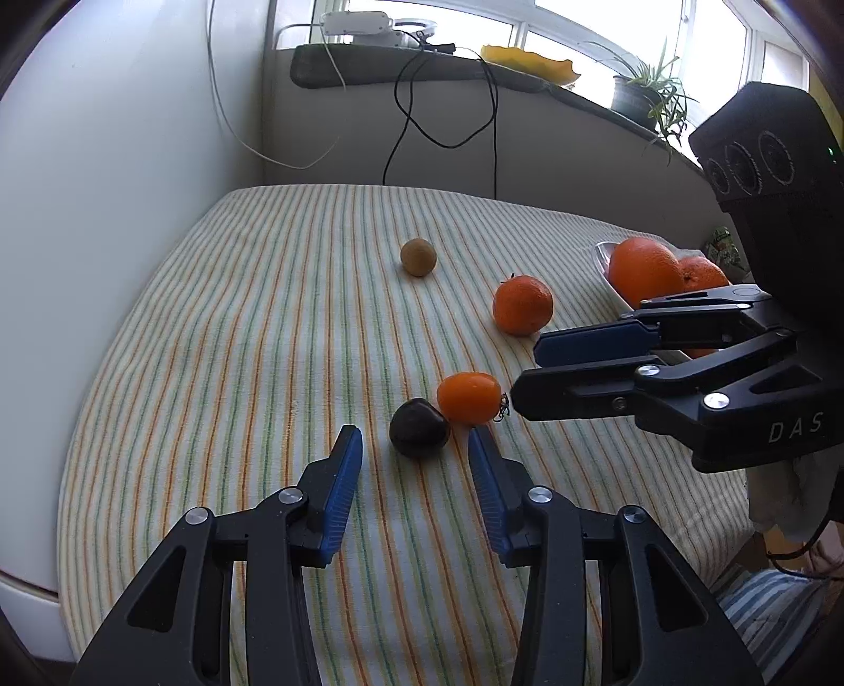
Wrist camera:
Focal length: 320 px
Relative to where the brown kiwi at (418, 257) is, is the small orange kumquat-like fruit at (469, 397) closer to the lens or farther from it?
closer

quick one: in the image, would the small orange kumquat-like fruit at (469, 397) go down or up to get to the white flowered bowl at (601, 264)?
up

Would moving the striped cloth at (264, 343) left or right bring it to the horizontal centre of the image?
right

